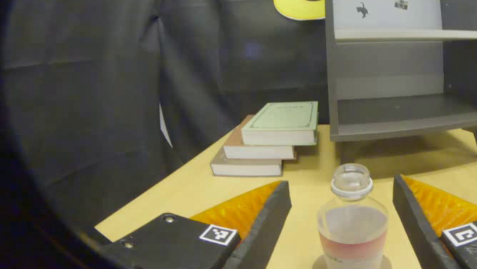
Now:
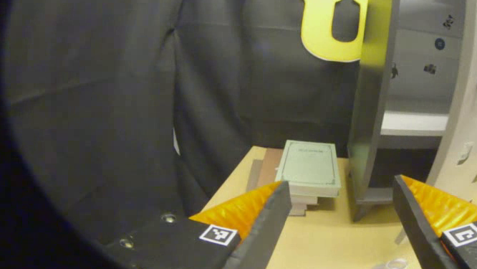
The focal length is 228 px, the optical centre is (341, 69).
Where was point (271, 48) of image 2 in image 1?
[247, 17]
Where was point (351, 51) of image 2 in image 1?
[321, 7]
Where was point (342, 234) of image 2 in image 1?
[324, 193]
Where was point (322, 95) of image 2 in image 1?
[301, 56]
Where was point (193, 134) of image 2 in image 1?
[182, 118]
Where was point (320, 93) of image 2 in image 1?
[299, 54]
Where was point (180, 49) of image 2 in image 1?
[164, 34]
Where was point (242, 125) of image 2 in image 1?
[227, 101]
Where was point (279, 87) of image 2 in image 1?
[258, 54]
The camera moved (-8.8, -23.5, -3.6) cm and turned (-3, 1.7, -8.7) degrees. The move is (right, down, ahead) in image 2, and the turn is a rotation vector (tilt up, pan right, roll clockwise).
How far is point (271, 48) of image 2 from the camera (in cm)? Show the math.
In image 1: (247, 17)
Lens distortion: too large to triangulate
Depth by eye ~ 83.2 cm
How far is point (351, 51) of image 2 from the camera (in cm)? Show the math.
In image 1: (321, 7)
Lens distortion: too large to triangulate
Depth by eye ~ 85.1 cm
